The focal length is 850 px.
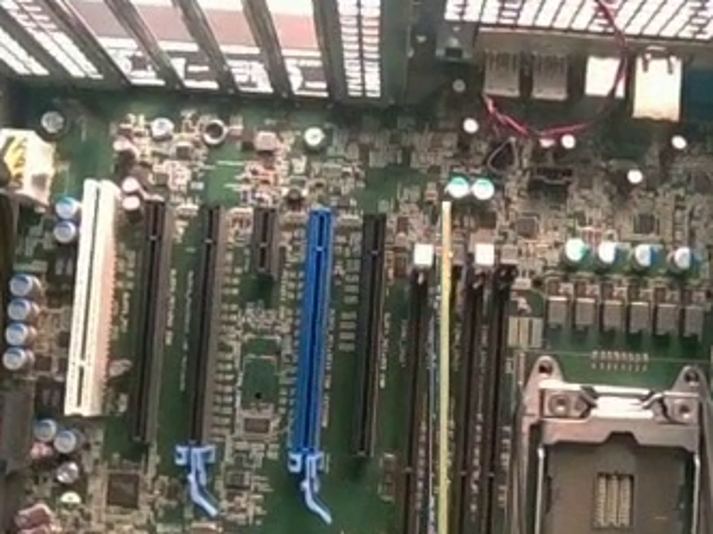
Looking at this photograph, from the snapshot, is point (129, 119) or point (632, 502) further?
point (129, 119)

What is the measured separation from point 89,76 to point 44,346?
4.05 inches

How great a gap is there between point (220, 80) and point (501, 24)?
10.4cm

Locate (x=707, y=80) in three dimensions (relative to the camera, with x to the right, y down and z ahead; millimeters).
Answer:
(135, -71, 322)

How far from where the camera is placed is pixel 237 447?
1.044 ft

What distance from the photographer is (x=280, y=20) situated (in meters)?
0.266

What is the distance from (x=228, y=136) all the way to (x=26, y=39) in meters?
0.078

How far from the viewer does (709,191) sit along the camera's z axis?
1.073 feet

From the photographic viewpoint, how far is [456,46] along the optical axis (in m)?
0.311

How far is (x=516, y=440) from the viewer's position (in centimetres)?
31.2

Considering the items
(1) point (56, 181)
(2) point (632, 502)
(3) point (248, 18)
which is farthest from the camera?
(1) point (56, 181)

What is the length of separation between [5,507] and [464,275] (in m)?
0.187

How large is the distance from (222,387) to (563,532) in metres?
0.140

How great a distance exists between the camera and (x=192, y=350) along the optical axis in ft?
1.050

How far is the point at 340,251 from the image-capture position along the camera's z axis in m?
0.327

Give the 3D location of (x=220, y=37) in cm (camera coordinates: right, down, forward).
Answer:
(-4.4, -7.4, 28.3)

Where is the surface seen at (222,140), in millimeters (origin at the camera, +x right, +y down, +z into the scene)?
(-51, -48, 335)

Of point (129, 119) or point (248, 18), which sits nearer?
point (248, 18)

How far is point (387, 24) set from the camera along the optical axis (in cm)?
25.9

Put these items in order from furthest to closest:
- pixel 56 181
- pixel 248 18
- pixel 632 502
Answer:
pixel 56 181, pixel 632 502, pixel 248 18

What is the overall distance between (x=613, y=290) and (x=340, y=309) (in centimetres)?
10.5

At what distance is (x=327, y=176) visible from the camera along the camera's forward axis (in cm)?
33.2
